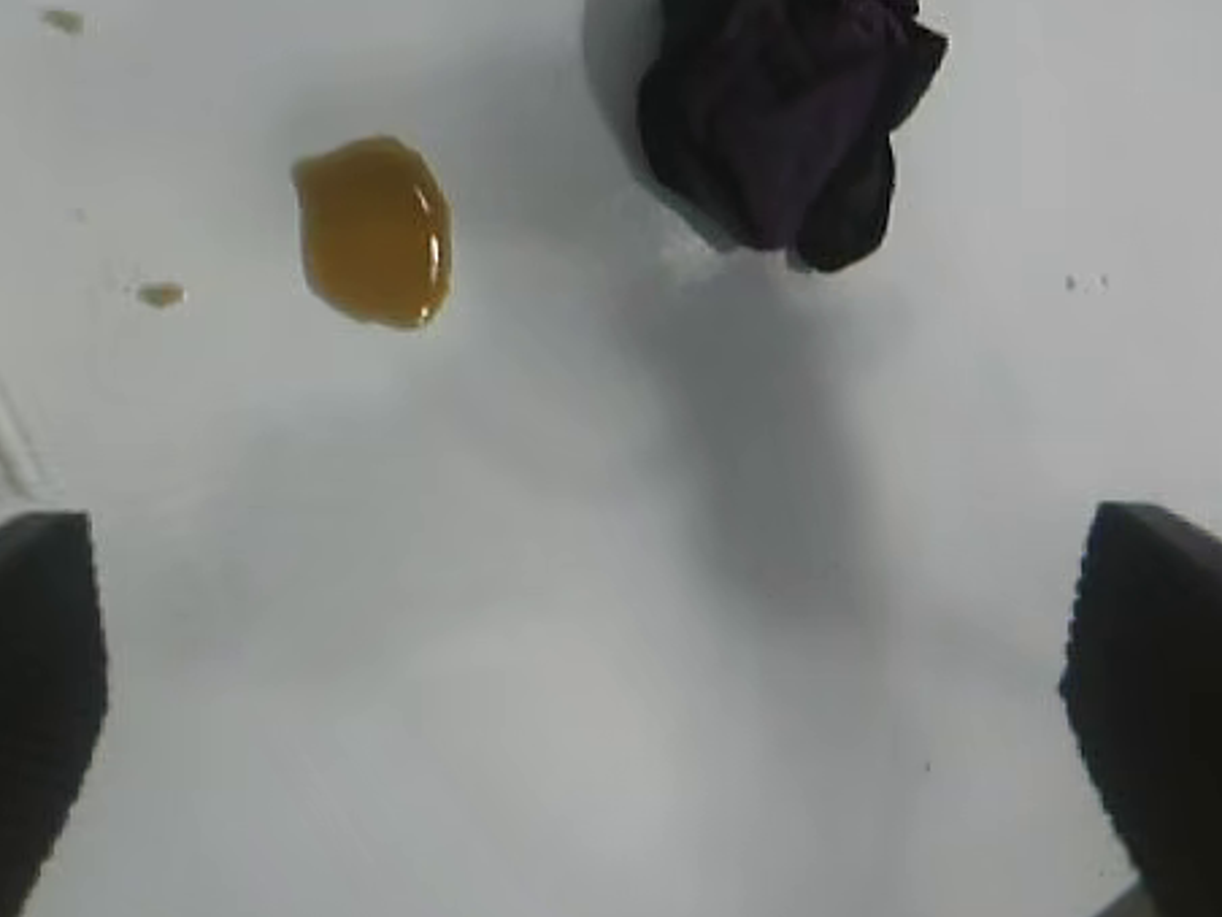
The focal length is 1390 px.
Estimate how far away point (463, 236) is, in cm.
37.5
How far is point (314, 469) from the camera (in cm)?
36.0
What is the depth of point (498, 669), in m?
0.389
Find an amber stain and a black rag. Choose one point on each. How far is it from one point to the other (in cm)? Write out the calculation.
Amber stain: pixel (377, 217), depth ≈ 35.9 cm
Black rag: pixel (796, 58), depth ≈ 37.2 cm
Offset across the image ≈ 11.8 cm
Depth offset = 37.2 - 35.9 = 1.3 cm
Distance = √(offset across the image² + depth offset²) = √(11.8² + 1.3²) = 11.9 cm
